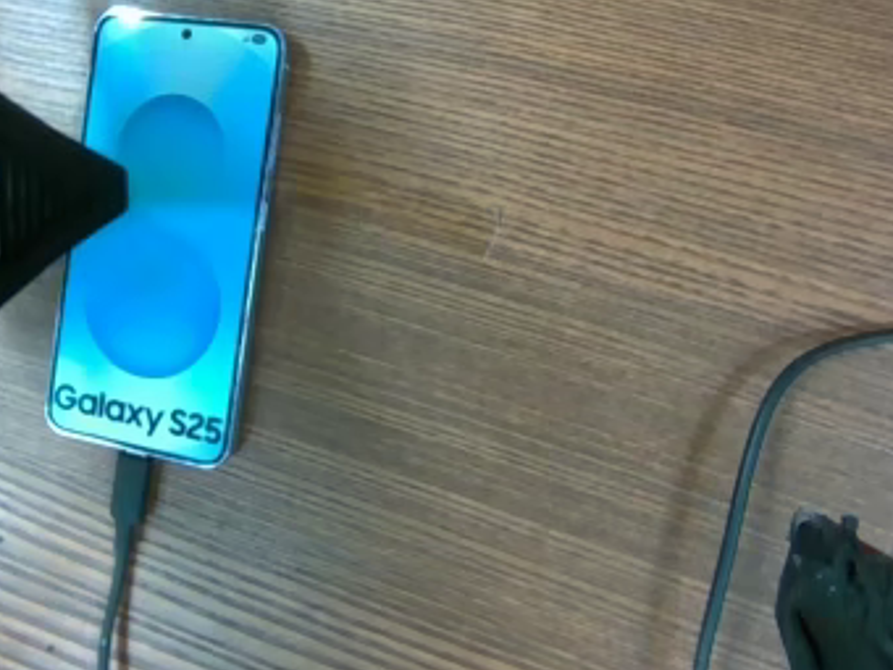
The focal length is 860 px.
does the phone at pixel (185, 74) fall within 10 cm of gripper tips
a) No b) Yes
a

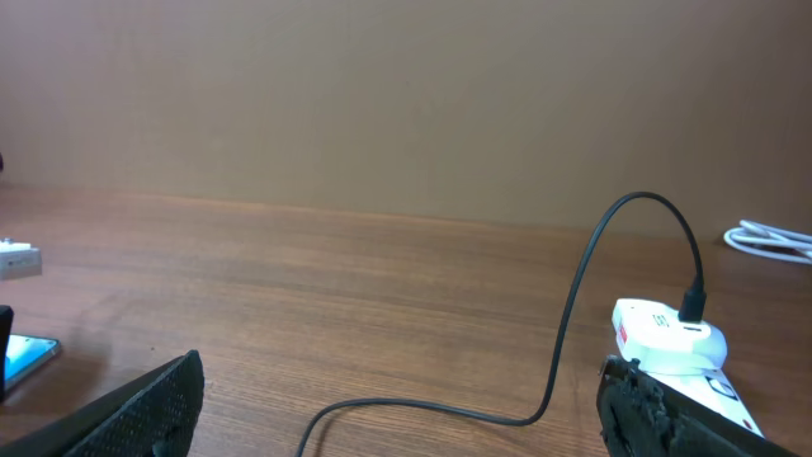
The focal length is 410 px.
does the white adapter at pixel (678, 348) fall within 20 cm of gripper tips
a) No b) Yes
a

